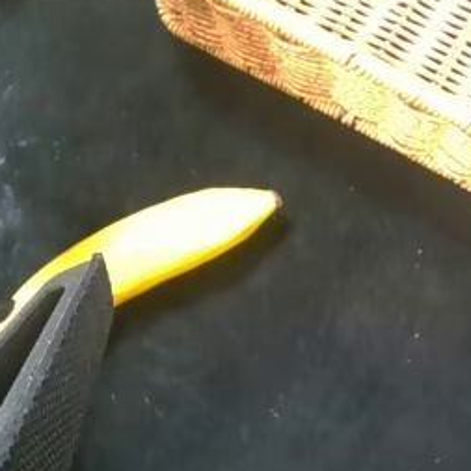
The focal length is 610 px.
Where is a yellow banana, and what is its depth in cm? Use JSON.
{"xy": [153, 244], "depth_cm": 28.3}
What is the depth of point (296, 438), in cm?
28.8
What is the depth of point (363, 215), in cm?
29.8
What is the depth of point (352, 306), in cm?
29.3
